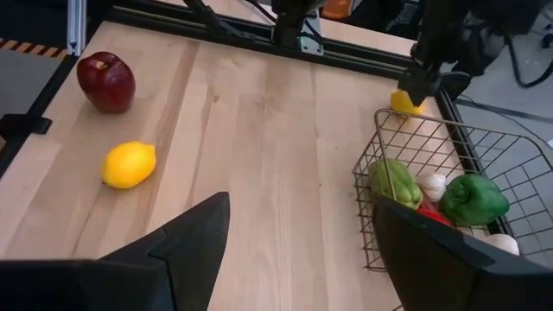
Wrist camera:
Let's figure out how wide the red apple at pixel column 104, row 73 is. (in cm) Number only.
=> 6.8
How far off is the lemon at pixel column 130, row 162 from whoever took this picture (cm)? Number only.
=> 34.3
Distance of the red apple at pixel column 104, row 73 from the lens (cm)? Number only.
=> 37.1
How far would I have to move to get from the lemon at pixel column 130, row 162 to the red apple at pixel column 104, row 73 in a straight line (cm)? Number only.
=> 13.1
